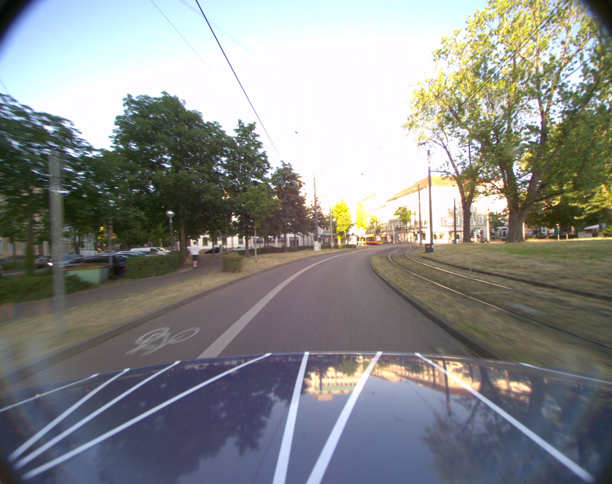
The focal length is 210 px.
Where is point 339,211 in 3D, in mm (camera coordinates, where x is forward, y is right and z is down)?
(45082, 6793, -6789)

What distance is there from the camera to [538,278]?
21.3 ft

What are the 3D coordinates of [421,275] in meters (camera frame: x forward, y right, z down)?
(9.27, 4.93, 1.34)

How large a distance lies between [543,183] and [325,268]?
2006cm

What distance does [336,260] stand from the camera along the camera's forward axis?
18922mm

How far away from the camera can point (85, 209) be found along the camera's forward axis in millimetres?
8492

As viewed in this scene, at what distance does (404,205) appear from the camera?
76651 mm

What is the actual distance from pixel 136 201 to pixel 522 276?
61.8 ft

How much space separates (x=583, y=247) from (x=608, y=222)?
3038cm

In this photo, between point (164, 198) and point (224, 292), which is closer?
point (224, 292)

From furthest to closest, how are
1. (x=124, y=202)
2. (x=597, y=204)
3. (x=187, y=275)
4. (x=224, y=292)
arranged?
(x=597, y=204) > (x=124, y=202) > (x=187, y=275) > (x=224, y=292)

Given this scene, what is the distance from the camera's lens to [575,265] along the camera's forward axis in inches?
321

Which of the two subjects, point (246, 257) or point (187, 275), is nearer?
point (187, 275)

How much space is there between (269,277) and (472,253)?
13824mm

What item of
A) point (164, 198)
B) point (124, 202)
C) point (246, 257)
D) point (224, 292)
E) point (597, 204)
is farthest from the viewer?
point (597, 204)

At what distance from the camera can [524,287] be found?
6312mm

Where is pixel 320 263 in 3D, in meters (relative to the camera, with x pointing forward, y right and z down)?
(16.40, 1.06, 1.43)

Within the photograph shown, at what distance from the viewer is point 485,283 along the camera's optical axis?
727 cm

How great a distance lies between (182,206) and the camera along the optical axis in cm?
1532

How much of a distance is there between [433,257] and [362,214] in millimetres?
54089

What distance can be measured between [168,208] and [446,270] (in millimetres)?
18719

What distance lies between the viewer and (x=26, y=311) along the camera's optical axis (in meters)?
6.30

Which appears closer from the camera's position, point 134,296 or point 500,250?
point 134,296
